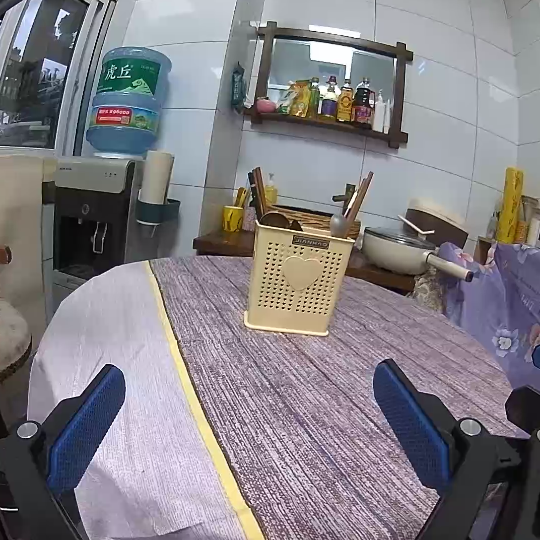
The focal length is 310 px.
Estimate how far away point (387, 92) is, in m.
1.169
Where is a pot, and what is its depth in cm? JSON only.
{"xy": [397, 252], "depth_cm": 93.1}
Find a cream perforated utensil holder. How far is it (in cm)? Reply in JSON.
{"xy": [298, 268], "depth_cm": 42.5}
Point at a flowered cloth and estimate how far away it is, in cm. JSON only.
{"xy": [512, 288], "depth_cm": 88.3}
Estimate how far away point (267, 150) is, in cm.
136.6
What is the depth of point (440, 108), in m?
1.126
